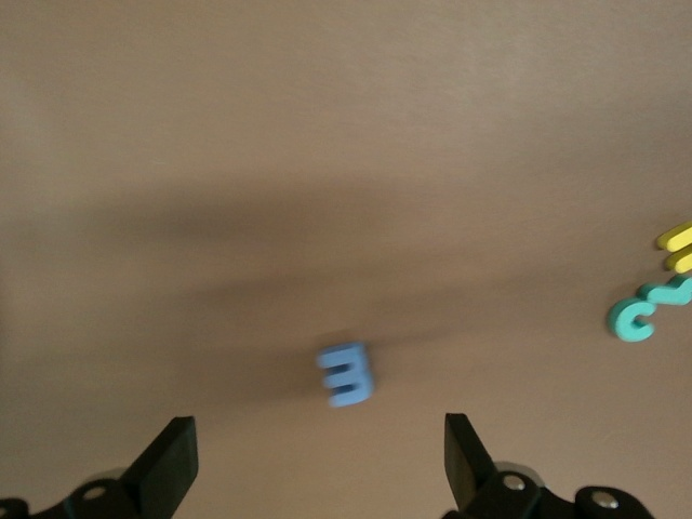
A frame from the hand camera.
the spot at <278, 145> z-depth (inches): 8.1
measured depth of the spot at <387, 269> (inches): 9.0
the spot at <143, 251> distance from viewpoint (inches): 8.7
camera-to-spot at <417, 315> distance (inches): 9.3
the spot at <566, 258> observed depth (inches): 9.0
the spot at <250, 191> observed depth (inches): 8.4
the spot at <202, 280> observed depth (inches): 8.9
